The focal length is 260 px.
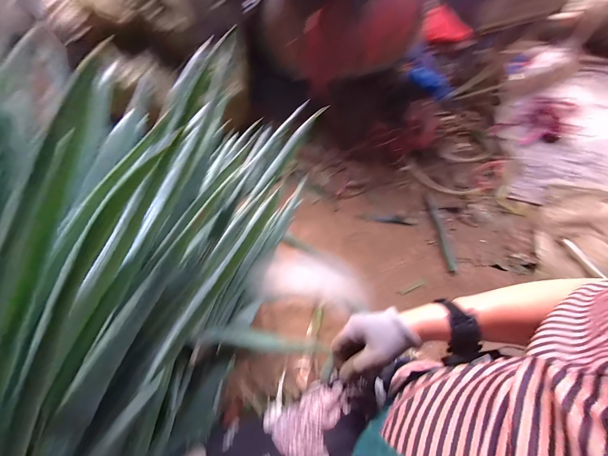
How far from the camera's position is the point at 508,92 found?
1113 mm

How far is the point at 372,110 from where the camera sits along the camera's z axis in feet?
3.58

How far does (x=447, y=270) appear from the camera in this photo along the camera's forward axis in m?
0.85

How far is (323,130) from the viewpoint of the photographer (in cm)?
122.6

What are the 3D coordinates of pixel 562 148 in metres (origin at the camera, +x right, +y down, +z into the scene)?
(1.006, -0.311, 1.007)

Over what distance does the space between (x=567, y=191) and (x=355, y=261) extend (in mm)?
829

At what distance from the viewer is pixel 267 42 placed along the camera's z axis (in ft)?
3.51

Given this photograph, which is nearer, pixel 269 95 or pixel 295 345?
pixel 295 345

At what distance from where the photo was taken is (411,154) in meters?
1.05

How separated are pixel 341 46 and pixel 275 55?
28.2cm

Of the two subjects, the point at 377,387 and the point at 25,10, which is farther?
the point at 25,10

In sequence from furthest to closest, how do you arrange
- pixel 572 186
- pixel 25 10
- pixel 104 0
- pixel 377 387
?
pixel 25 10 → pixel 572 186 → pixel 104 0 → pixel 377 387

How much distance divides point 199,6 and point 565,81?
1.54 meters

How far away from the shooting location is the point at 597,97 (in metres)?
1.10

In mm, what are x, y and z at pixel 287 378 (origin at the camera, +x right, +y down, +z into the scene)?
(-48, 427, 736)

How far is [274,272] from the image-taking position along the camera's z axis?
32.90 inches

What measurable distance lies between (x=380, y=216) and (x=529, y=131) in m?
0.72

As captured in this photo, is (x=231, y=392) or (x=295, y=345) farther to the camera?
(x=295, y=345)

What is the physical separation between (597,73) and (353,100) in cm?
105.4

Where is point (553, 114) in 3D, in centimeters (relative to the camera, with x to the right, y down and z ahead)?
(100.9, -45.9, 104.8)

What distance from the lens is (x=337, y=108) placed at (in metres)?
1.16

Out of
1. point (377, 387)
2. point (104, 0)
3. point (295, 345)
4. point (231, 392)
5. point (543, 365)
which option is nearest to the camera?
point (543, 365)

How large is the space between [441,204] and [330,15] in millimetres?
807
